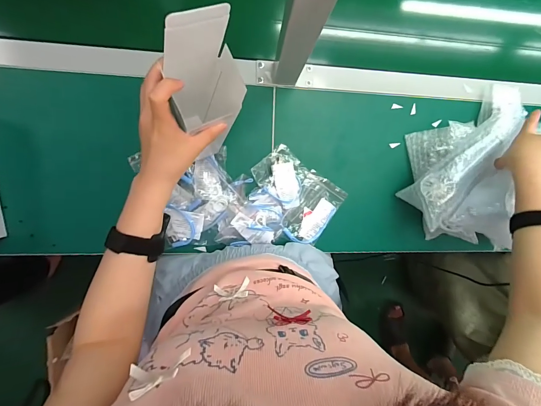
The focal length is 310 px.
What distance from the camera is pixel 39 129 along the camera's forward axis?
1.821 ft

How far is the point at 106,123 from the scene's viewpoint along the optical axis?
0.625 meters

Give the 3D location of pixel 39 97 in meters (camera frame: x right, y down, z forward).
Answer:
(-0.376, -0.175, 0.546)

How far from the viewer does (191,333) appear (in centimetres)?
27.1

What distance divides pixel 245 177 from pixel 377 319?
3.780 feet

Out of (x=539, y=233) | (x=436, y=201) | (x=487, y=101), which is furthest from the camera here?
(x=487, y=101)

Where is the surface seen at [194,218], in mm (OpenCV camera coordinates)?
(-125, 26, 535)

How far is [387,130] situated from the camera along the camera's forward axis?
55.9cm

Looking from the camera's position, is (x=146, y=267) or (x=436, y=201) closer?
(x=146, y=267)

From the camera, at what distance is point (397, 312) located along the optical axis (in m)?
1.354

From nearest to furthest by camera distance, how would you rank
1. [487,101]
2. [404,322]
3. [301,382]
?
[301,382] < [487,101] < [404,322]

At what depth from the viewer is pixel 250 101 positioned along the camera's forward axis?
21.37 inches

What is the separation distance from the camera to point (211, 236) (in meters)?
0.550

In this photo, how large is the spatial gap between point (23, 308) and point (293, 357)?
76.64 inches

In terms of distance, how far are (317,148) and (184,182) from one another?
0.788 feet

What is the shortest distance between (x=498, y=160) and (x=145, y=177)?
1.671 ft

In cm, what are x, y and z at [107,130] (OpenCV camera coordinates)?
(-31.2, -14.1, 62.9)

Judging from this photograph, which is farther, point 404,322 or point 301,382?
point 404,322

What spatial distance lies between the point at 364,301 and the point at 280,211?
102.1 centimetres

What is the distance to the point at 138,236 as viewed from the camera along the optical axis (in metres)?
0.370

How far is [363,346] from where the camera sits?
0.252m

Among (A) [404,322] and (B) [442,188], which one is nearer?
(B) [442,188]

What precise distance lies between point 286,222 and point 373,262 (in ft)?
3.091
